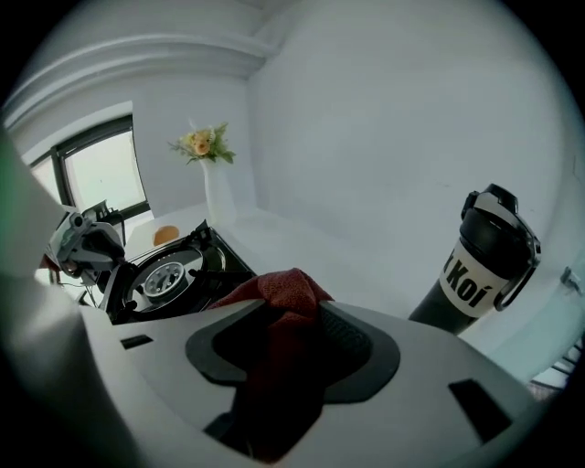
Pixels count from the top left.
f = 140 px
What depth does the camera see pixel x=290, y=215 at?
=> 118.2 centimetres.
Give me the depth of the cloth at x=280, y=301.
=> 9.8 centimetres.
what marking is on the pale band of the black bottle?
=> Bold black lettering
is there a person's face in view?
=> No, there's no face in view.
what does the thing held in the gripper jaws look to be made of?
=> It looks like soft fabric.
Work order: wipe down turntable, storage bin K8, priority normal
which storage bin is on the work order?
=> The work order lists storage bin K8.
